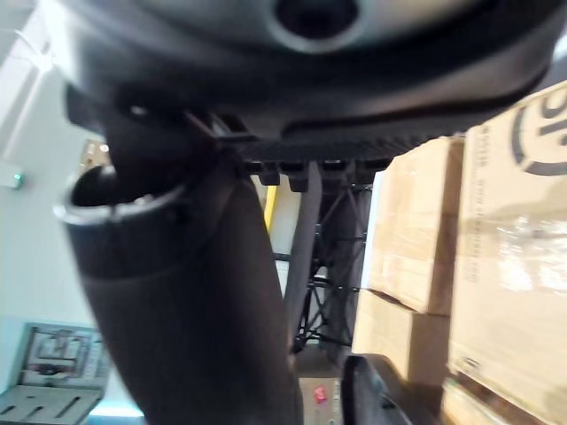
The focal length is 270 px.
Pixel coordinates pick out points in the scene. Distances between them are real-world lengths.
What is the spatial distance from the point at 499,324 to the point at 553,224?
2.94 inches

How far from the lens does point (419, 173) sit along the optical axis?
0.888 ft

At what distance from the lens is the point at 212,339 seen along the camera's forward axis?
0.060 metres

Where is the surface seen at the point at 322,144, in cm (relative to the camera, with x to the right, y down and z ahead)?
(0.7, -1.6, 6.0)

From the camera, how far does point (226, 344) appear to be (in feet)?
0.203

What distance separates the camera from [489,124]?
20.4 cm

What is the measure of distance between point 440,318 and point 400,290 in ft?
0.135

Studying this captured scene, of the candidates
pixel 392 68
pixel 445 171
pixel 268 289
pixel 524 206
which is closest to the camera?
pixel 392 68

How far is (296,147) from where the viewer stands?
0.061 m

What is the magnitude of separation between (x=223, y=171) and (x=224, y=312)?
0.102ft

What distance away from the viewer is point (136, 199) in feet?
0.178

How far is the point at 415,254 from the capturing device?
0.876 ft

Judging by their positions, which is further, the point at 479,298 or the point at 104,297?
the point at 479,298

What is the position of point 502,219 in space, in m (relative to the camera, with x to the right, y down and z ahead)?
(0.151, 0.001, 0.192)

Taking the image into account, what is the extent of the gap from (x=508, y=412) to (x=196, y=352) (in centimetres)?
22.0

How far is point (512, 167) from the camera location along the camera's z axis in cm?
18.7

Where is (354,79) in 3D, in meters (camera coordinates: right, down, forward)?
(0.011, -0.023, 0.045)

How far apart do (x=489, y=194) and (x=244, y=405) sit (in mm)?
219

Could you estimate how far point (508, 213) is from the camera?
188 millimetres

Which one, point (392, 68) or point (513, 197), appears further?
point (513, 197)

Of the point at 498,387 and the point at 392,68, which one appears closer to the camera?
the point at 392,68

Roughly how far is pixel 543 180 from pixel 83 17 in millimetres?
229

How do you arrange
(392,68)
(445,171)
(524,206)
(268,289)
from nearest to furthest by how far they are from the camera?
(392,68) → (268,289) → (524,206) → (445,171)
